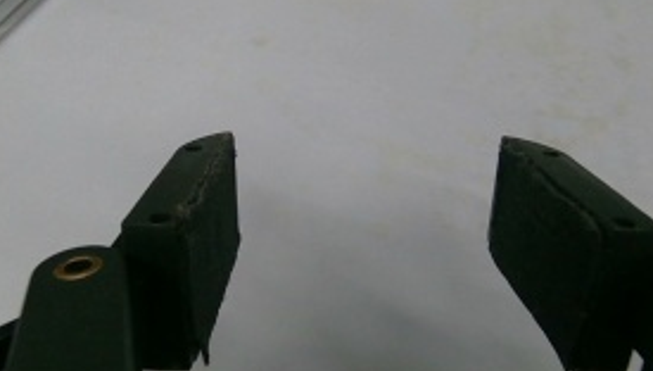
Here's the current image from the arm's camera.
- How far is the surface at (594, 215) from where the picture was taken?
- 7.4 centimeters
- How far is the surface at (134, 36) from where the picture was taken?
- 18.1 centimeters
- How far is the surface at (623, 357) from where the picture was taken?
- 7.7 centimeters
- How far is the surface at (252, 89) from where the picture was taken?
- 16.9 centimeters
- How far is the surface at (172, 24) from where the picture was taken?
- 18.4 centimeters
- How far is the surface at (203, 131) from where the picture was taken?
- 16.0 centimeters
